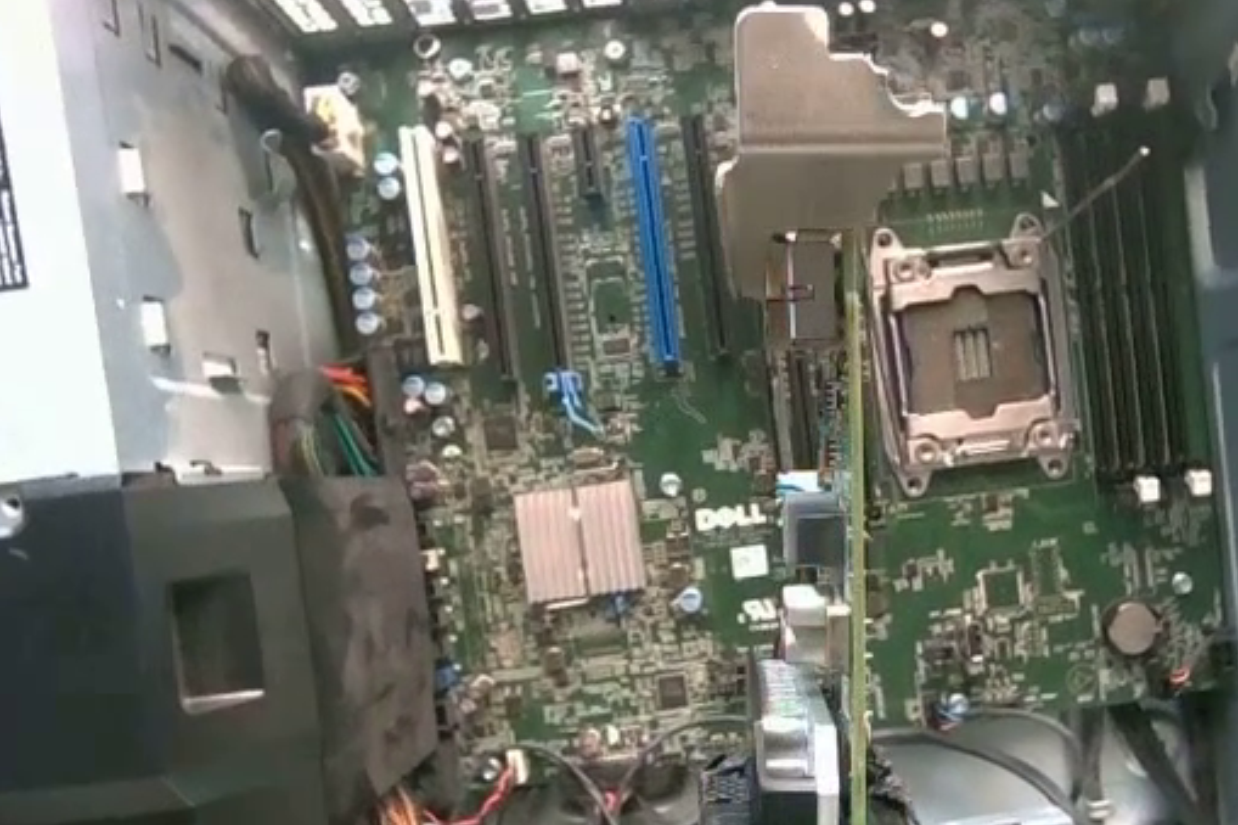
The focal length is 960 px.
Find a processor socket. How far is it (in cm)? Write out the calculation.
Pixel: (969, 341)
Endpoints: (959, 246), (983, 463)
Apparent size = √((983 − 959)² + (463 − 246)²) = 218 px
Actual size ≈ 8.4 cm
Depth = focal length × actual size ÷ apparent size = 960 × 8.4 ÷ 218 = 37.0 cm
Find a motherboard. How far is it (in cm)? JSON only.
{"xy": [597, 419], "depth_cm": 36.5}
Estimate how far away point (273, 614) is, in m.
0.242
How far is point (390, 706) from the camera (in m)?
0.300
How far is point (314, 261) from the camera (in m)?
0.351
